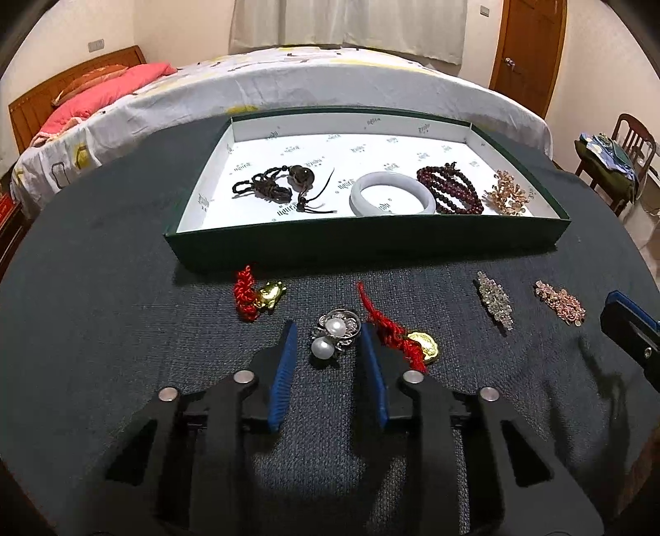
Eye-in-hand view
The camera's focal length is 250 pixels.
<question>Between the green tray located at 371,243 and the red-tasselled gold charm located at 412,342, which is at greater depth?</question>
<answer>The green tray is further.</answer>
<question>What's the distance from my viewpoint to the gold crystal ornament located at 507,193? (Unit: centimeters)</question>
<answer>About 19.4 centimeters.</answer>
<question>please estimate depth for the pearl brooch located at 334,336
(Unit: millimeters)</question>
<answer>About 123 millimeters.</answer>
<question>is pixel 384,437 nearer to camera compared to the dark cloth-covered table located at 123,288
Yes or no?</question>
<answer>yes</answer>
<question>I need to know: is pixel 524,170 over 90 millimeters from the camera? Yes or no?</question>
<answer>yes</answer>
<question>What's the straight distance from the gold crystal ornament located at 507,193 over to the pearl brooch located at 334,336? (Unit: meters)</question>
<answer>0.211 meters</answer>
